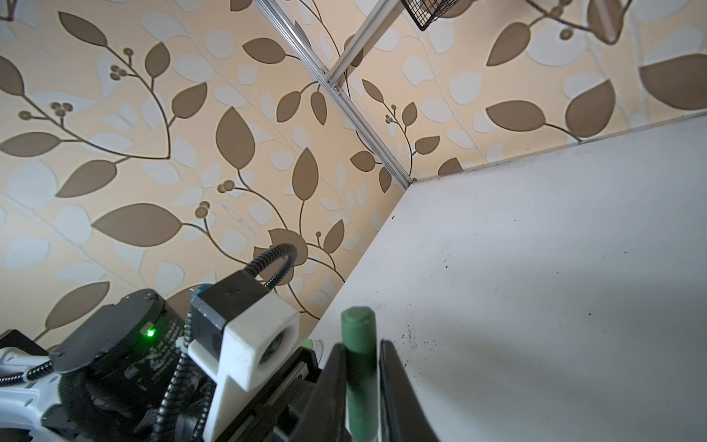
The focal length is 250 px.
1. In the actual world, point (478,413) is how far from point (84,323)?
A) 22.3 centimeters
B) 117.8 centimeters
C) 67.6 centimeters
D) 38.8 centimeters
D) 38.8 centimeters
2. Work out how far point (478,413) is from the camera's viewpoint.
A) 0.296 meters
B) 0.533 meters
A) 0.296 meters
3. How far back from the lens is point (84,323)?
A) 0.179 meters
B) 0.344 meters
A) 0.179 meters
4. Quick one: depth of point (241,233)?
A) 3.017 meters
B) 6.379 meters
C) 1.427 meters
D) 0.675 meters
D) 0.675 meters
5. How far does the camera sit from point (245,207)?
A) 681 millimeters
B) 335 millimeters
A) 681 millimeters
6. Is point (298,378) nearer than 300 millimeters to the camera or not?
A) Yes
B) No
A) Yes
